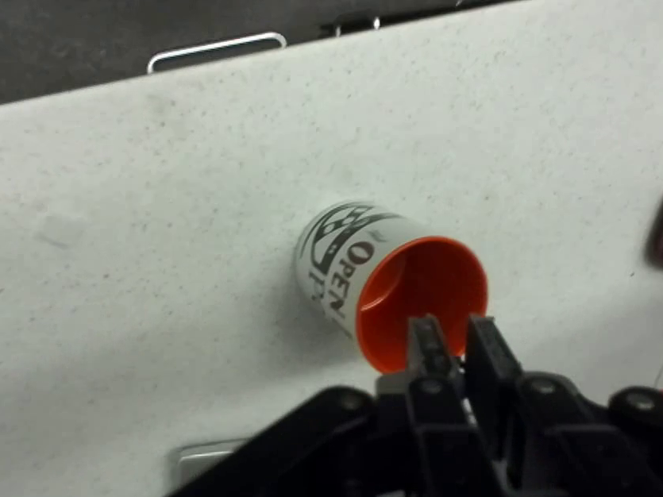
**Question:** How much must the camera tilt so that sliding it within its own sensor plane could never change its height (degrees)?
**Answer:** 28°

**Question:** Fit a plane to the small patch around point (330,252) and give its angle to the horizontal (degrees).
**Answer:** 90°

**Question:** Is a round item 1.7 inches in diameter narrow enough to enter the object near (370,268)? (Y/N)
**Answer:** Y

